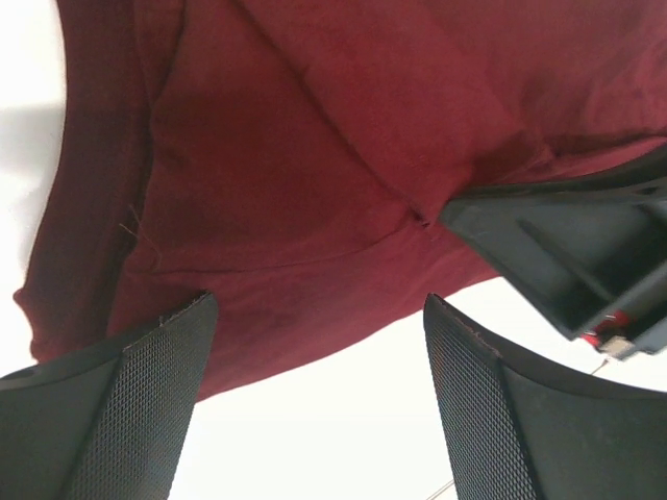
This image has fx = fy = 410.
- Report the depth value at the maroon hem located at column 314, row 156. (Unit: cm)
- 15.5 centimeters
- Report the depth value at the spot at column 516, row 357. (Unit: cm)
- 8.8 centimeters
- Report the depth value at the spot at column 152, row 95. (Unit: cm)
- 11.9 centimeters
- Report the depth value at the spot at column 342, row 78. (Unit: cm)
- 14.5 centimeters
- Report the depth value at the spot at column 412, row 19. (Unit: cm)
- 15.1 centimeters
- Report the depth value at the spot at column 486, row 373. (Unit: cm)
- 8.6 centimeters
